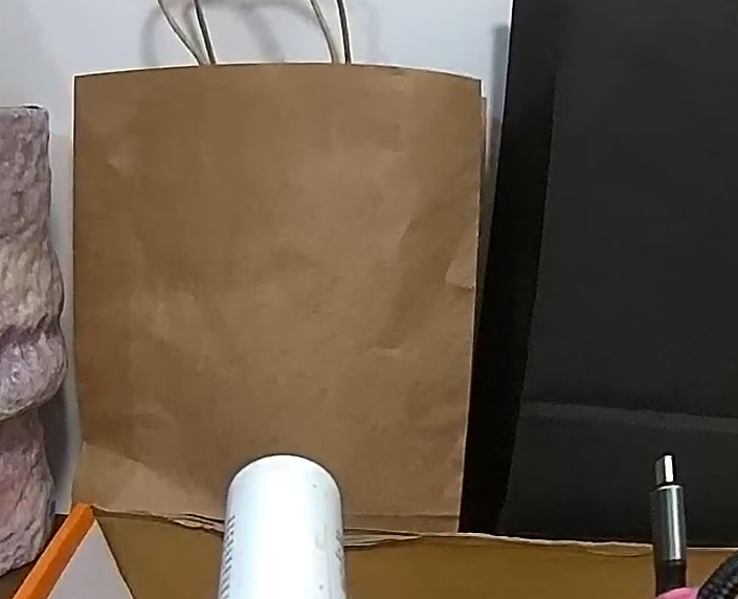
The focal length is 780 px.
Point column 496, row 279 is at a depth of 38.8 centimeters.
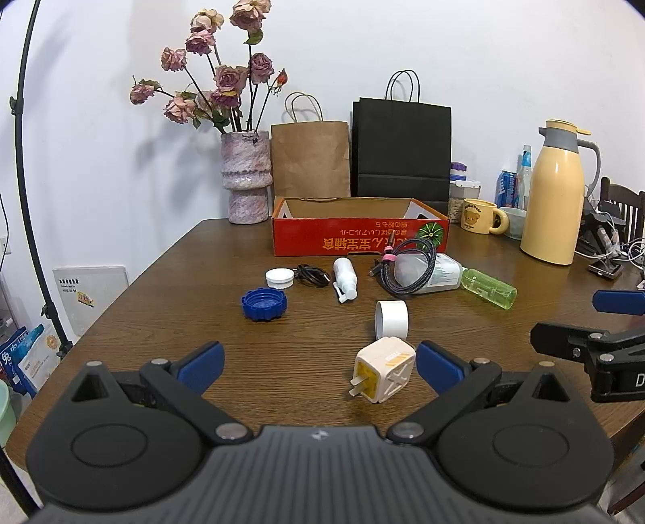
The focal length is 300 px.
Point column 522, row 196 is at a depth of 82.1 centimeters.
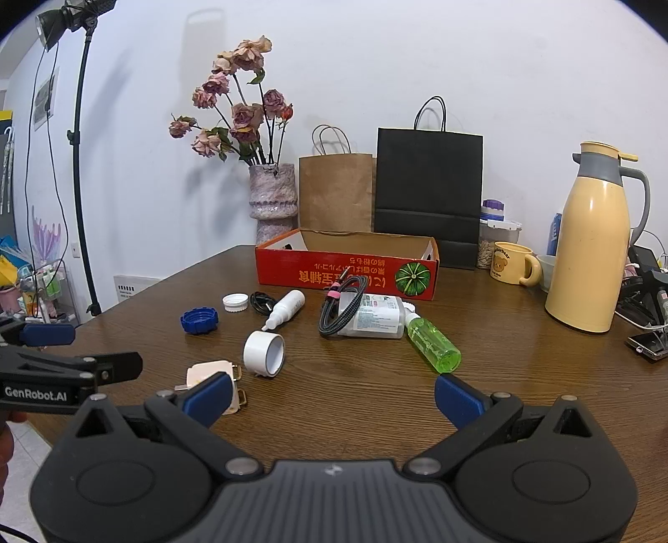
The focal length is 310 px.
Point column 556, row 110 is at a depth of 57.6 centimeters.
